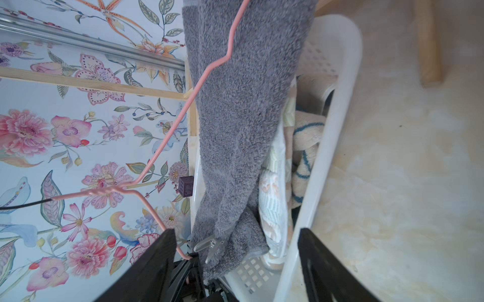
> Tell me whether the pale grey clothespin at <209, 244> is left or right of the end effector.
1) left
2) right
1
> How far left/right must the TCP travel to sit in line with the blue-and-white towel at <306, 146>?
1) right 7.7 cm
2) left 7.7 cm
1
> What is the depth gap between the gripper fingertips and the pale grey clothespin at <209, 244>, along the approach direction only?
1) 20.9 cm
2) 29.8 cm
3) 14.6 cm
4) 10.2 cm
4
> From the fingertips, how far forward (along the gripper axis) is the blue-and-white towel at <306, 146>?
1) 4.9 cm
2) 10.6 cm
2
